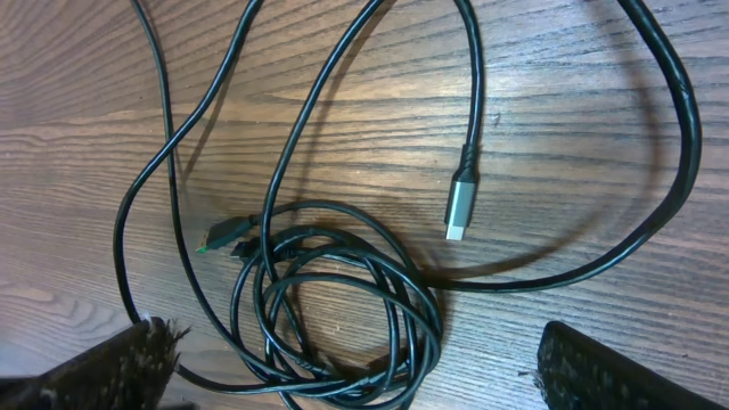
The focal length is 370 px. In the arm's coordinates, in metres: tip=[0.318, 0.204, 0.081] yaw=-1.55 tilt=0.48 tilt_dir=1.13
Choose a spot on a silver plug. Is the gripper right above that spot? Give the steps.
Silver plug: at (458, 210)
Spot straight below the gripper: (442, 239)
Offset right in the image ≈ 0.008 m
Offset up in the image ≈ 0.017 m
Image right, in the arm's axes = (cos(yaw), sin(yaw)) = (cos(-1.55), sin(-1.55)) = (0.021, -1.000)
Image up, in the arm's axes = (-sin(yaw), cos(yaw)) = (1.000, 0.021)
Move = offset right × image right + offset up × image up = 0.008 × (0.021, -1.000) + 0.017 × (1.000, 0.021) = (0.017, -0.008) m
Goal = tip + move = (0.318, 0.204) + (0.017, -0.008) = (0.335, 0.196) m
Distance to move = √(0.017² + (-0.008)²) = 0.019 m
Lined up (within 0.02 m)? 0.019 < 0.02, so yes
